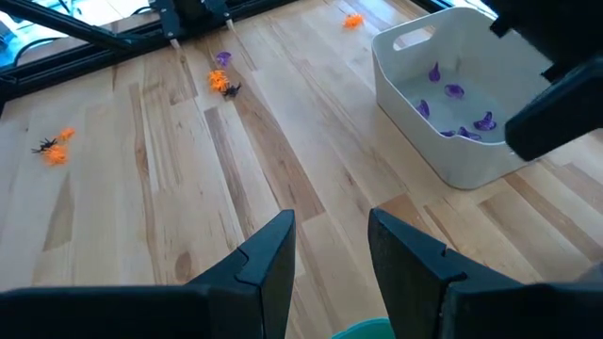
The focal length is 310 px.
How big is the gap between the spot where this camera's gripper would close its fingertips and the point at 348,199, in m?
0.218

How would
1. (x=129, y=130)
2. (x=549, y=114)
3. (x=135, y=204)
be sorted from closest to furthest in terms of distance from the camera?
(x=549, y=114), (x=135, y=204), (x=129, y=130)

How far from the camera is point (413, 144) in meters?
0.352

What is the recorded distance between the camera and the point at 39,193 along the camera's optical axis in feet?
1.274

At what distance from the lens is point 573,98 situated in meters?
0.116

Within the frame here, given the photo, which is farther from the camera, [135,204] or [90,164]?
[90,164]

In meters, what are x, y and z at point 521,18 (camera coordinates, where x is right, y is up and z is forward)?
(0.118, 0.083, 0.166)

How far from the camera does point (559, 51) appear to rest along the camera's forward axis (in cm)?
16.1

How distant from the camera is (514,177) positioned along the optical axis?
31.2 centimetres

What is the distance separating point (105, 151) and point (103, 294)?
0.462m

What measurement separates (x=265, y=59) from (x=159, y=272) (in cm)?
35.0

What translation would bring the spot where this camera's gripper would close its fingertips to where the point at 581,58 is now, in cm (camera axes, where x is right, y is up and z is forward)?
(13.0, 7.5, 4.6)

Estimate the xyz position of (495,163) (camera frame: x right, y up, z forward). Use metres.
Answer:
(0.169, 0.005, 0.274)

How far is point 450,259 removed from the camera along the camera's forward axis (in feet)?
0.226

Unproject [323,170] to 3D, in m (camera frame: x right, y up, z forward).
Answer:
(0.019, -0.002, 0.350)

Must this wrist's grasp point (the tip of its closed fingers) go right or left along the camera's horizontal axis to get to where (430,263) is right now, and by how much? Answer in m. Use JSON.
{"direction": "right", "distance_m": 0.017}

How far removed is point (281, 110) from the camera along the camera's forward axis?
16.50 inches

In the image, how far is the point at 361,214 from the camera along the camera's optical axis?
31.2cm

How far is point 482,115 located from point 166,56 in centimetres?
51.3

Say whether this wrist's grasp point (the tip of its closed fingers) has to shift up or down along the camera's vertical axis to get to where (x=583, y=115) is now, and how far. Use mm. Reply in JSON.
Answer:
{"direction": "up", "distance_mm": 39}

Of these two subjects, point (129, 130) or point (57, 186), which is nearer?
point (57, 186)

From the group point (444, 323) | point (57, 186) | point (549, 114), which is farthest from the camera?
point (57, 186)

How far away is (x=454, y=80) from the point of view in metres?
0.401

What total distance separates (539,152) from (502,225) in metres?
0.181

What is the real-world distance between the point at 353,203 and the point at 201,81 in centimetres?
32.5

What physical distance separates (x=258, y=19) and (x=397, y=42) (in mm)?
292

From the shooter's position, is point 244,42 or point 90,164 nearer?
point 90,164
